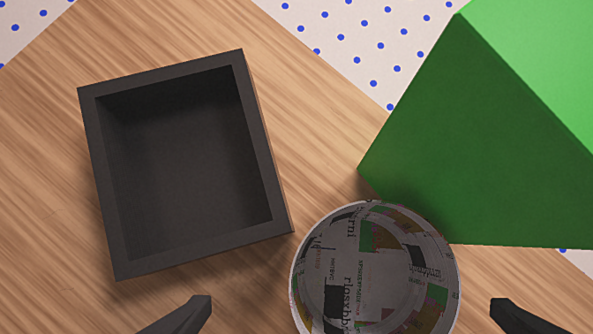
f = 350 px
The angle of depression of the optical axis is 78°.
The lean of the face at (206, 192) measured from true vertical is 90°.
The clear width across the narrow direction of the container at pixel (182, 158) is 0.083 meters.
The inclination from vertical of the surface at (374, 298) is 90°.
